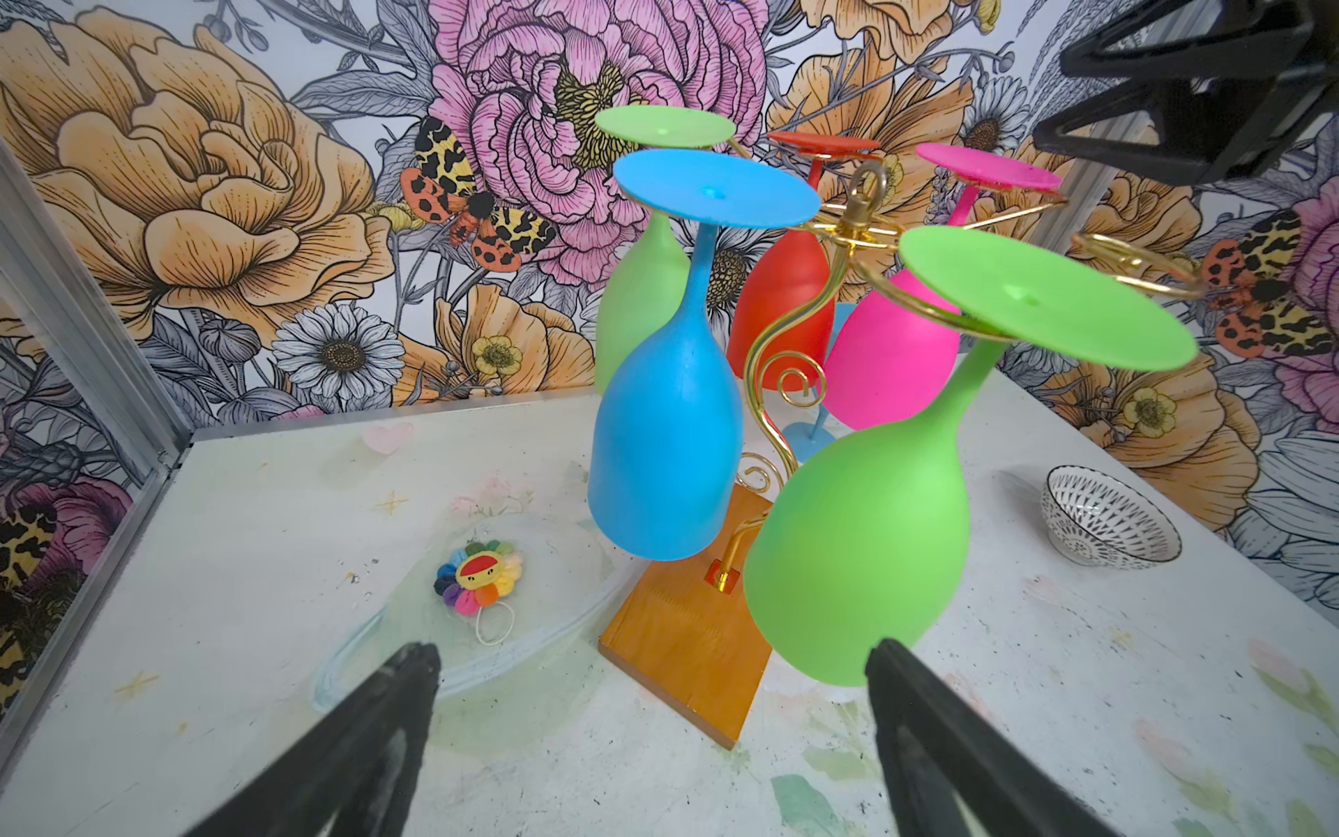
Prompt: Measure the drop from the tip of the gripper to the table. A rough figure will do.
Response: ~29 centimetres

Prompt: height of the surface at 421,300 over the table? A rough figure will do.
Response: ~12 centimetres

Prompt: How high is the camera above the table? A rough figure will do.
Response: ~39 centimetres

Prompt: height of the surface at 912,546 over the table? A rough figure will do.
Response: ~26 centimetres

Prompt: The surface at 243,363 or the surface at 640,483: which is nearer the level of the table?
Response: the surface at 243,363

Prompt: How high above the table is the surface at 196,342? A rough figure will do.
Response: ~8 centimetres

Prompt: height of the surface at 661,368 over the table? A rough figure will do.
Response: ~27 centimetres

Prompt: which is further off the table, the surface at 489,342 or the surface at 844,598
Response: the surface at 844,598

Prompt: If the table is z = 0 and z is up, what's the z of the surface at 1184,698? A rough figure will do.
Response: ~0 centimetres

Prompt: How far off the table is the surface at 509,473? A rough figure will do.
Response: ~0 centimetres

